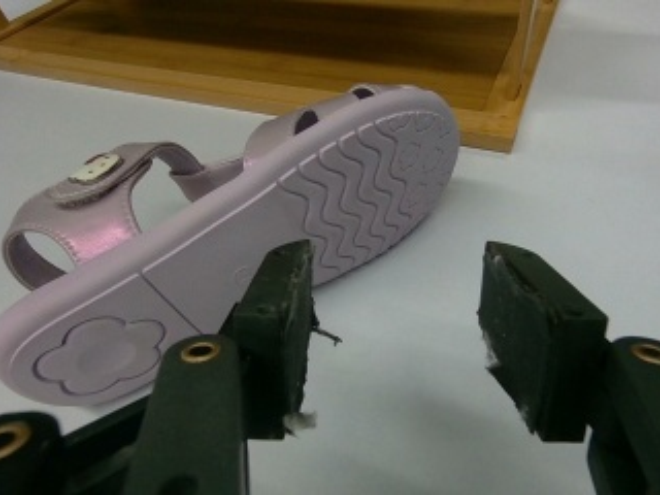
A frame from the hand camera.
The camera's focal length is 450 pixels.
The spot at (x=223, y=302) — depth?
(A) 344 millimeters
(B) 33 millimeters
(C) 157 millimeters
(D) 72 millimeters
(C) 157 millimeters
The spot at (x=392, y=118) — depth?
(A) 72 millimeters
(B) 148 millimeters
(B) 148 millimeters
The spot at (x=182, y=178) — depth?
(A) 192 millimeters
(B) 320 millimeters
(A) 192 millimeters
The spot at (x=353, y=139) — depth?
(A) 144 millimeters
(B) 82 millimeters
(A) 144 millimeters
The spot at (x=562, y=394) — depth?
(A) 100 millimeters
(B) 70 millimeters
(B) 70 millimeters
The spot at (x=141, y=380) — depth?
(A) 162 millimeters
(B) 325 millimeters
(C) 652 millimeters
(A) 162 millimeters
